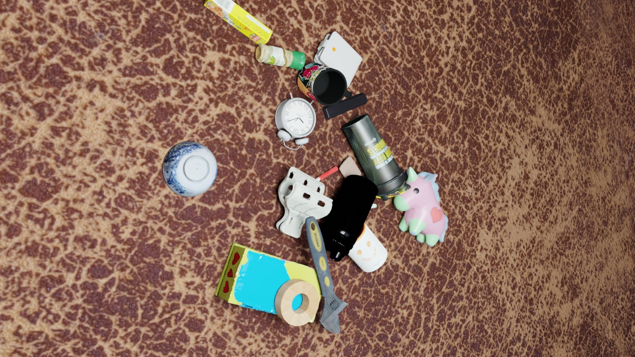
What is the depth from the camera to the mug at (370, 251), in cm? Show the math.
Opposite edges: (357, 237), (381, 266)
Physical size across the line of sight ≈ 9.2 cm
Apparent size = sqrt((381 - 357)^2 + (266 - 237)^2) = 38 px
Focal length ≈ 460 px
Distance = focal length * physical size / apparent size = 460 * 9.2 / 38 = 111.4 cm
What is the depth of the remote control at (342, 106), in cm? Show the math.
Opposite edges: (324, 114), (366, 97)
Physical size across the line of sight ≈ 11.5 cm
Apparent size = sqrt((366 - 324)^2 + (114 - 97)^2) = 45 px
Distance = focal length * physical size / apparent size = 460 * 11.5 / 45 = 117.6 cm
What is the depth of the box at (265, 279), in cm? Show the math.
Opposite edges: (222, 269), (320, 301)
Physical size across the line of sight ≈ 22.3 cm
Apparent size = sqrt((320 - 222)^2 + (301 - 269)^2) = 103 px
Distance = focal length * physical size / apparent size = 460 * 22.3 / 103 = 99.6 cm
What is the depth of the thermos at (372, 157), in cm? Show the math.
Opposite edges: (352, 118), (398, 194)
Physical size across the line of sight ≈ 22.2 cm
Apparent size = sqrt((398 - 352)^2 + (194 - 118)^2) = 89 px
Distance = focal length * physical size / apparent size = 460 * 22.2 / 89 = 114.7 cm
